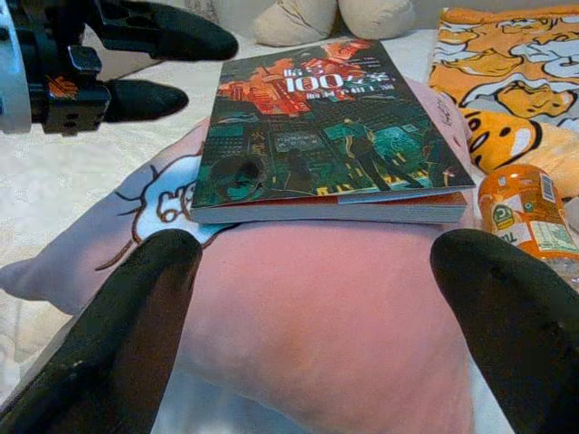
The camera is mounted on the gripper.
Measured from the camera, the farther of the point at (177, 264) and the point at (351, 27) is the point at (351, 27).
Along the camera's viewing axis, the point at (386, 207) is 18.7 cm out.
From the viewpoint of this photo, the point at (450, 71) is 70.0 cm away.
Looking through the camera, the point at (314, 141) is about 22.5 cm away.
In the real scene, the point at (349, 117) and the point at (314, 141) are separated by 3.6 cm, point to point.
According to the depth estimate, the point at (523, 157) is 38.2 cm from the camera.
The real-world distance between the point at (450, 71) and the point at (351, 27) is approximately 47.3 cm.
